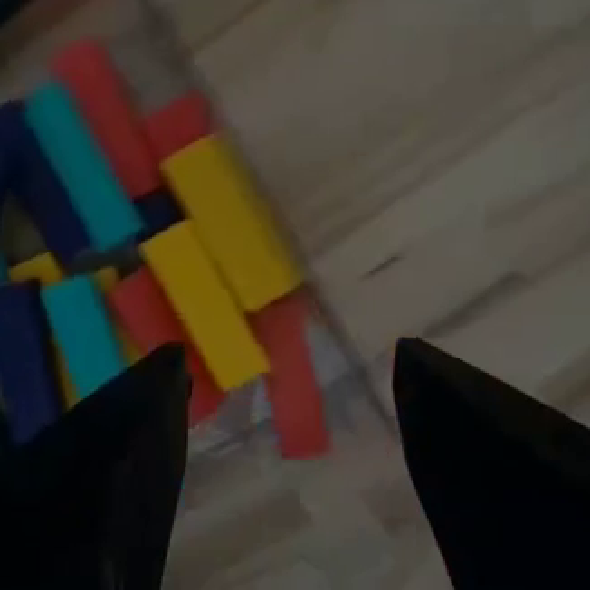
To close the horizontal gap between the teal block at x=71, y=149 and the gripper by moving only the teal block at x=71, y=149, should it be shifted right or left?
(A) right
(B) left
A
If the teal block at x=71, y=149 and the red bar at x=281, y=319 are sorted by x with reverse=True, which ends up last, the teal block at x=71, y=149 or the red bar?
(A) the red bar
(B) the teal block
B
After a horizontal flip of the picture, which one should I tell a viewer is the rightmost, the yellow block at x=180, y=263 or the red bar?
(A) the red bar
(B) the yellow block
B
